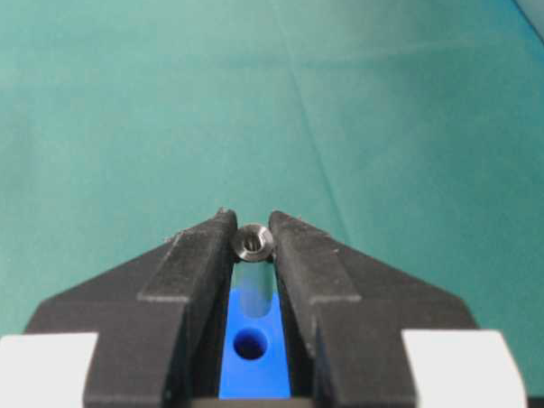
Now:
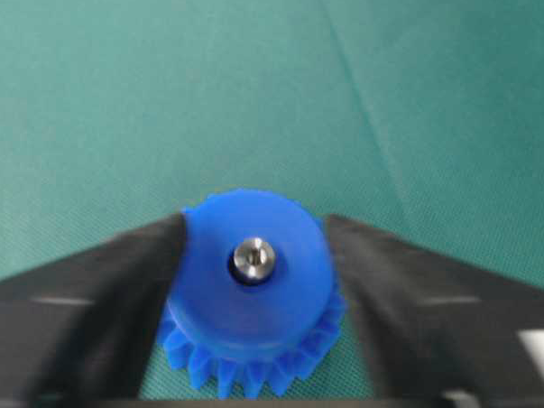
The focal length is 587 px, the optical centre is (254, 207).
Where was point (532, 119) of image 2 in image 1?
[473, 231]
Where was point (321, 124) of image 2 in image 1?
hidden
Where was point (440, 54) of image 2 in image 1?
[402, 177]
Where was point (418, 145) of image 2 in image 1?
[382, 250]
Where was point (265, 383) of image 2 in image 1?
out of view
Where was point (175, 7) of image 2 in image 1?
[196, 135]
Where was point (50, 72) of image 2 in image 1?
[97, 183]
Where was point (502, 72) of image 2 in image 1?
[451, 193]
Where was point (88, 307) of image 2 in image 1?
on the gripper
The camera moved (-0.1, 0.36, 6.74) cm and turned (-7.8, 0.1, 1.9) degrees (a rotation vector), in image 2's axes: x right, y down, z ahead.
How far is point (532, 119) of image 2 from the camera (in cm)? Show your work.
In image 1: (473, 231)
Lens distortion: small
Corrected for the turn = (473, 231) rotated by (7.8, -0.1, -1.9) degrees = (472, 144)
Parallax in x = 472 − 532 = -60 px
Pixels from centre = 472 − 254 = 218 px
Depth = (focal length × move right − pixels from centre × move ahead) ÷ parallax = (587 × (-0.1) − 218 × 6.74) ÷ (-60) = (-58.7 − 1469.32) ÷ (-60) = -1528.02 ÷ (-60) = 25.5 cm
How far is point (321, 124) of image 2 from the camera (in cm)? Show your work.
In image 1: hidden, so can't triangulate
Depth by eye ≈ 24.5 cm
